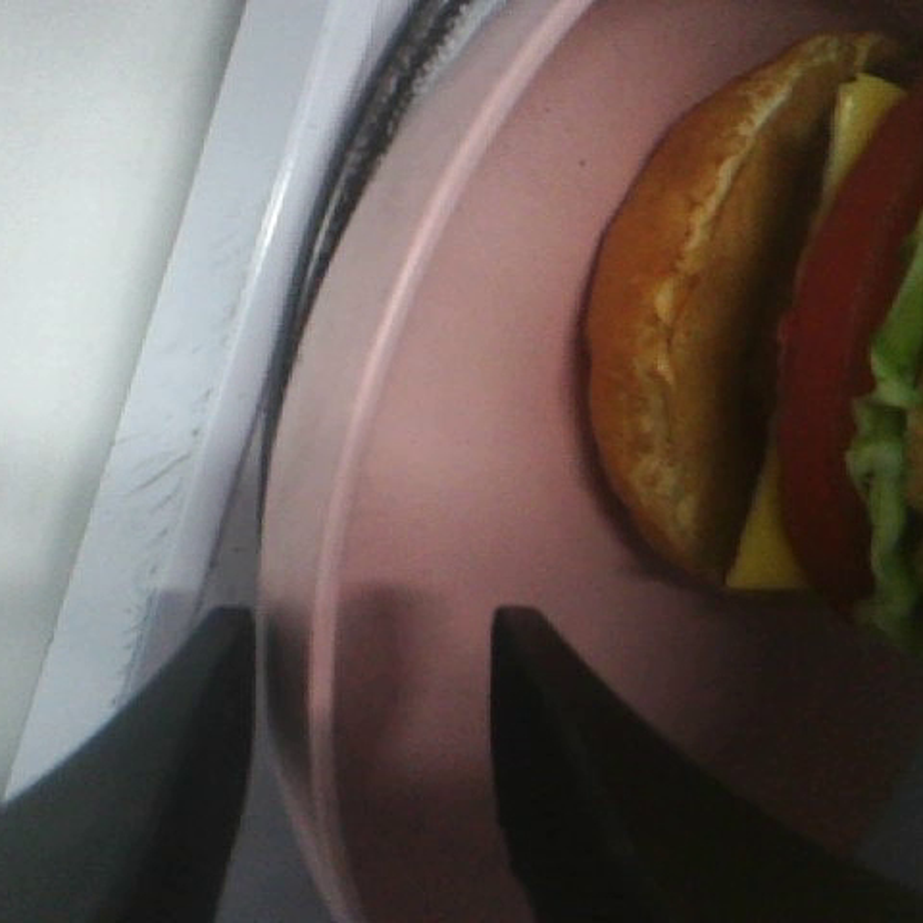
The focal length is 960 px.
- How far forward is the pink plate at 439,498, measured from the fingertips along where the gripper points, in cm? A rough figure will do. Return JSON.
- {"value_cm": 4}
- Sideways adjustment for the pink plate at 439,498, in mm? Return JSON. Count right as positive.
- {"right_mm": 11}
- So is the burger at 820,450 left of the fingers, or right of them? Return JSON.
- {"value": "right"}
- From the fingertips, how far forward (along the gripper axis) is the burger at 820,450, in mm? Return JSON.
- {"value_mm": 22}
